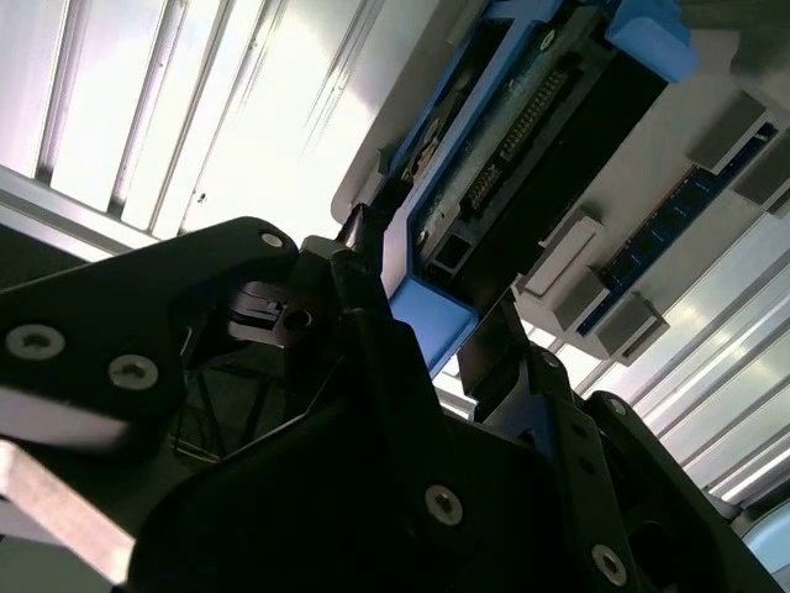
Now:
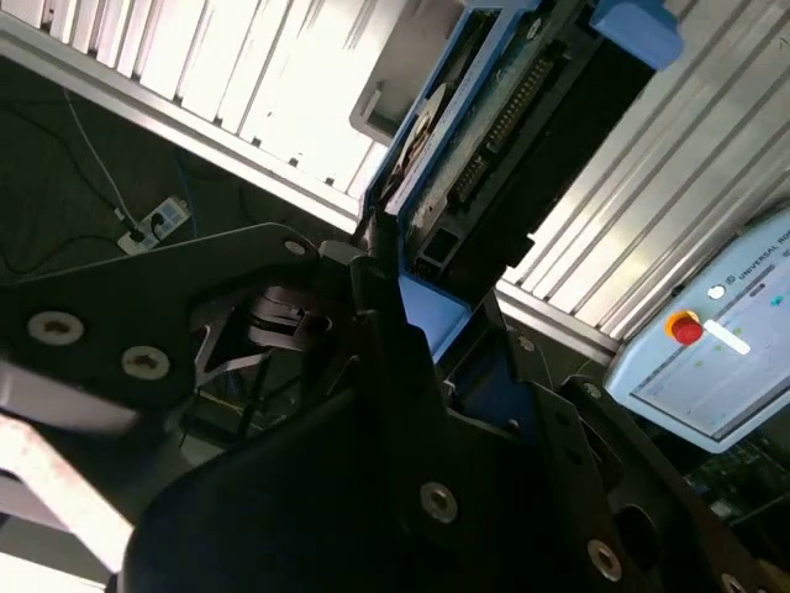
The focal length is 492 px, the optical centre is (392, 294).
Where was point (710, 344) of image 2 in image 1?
out of view
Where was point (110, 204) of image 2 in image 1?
hidden
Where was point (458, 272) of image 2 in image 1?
moved
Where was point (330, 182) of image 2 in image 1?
hidden
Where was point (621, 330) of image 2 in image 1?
[740, 493]
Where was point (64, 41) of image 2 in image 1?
out of view
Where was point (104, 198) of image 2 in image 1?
hidden
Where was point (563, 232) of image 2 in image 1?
[671, 370]
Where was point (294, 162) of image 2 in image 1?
hidden
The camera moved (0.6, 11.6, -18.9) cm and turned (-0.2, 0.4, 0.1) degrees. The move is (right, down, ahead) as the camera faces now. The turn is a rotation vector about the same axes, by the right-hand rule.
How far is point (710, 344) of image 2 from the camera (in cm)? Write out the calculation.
Match in image 1: out of view, so can't triangulate
Estimated depth ≈ 55.5 cm
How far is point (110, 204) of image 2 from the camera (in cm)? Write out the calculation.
Match in image 1: hidden, so can't triangulate
Estimated depth ≈ 134.6 cm
